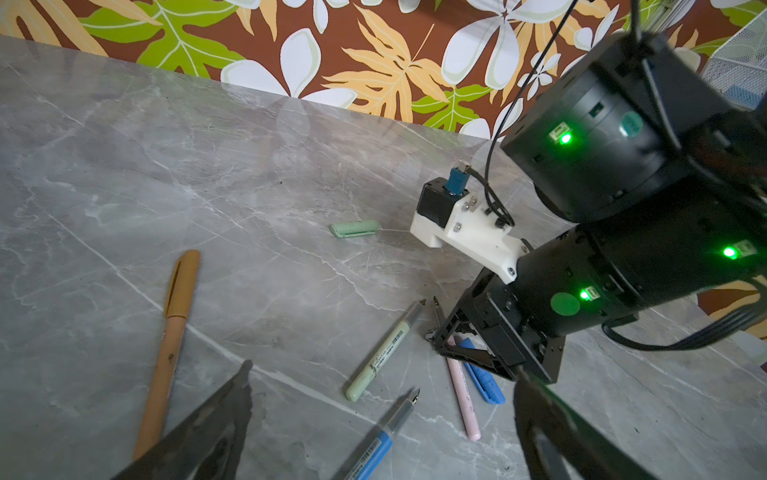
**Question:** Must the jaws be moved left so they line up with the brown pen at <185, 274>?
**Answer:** Yep

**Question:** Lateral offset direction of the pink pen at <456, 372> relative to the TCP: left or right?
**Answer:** Right, judging by the image.

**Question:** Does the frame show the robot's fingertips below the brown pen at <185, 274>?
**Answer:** Yep.

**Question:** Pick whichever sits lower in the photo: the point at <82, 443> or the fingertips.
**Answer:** In the photo, the point at <82, 443> appears lower than the fingertips.

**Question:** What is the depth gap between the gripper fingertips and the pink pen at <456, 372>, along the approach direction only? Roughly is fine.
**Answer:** Something like 0.11 m.

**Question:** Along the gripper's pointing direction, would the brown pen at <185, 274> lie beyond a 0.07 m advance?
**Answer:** Yep

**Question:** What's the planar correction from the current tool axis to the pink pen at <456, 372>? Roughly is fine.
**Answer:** You'd move 0.07 m to the right and 0.13 m down.

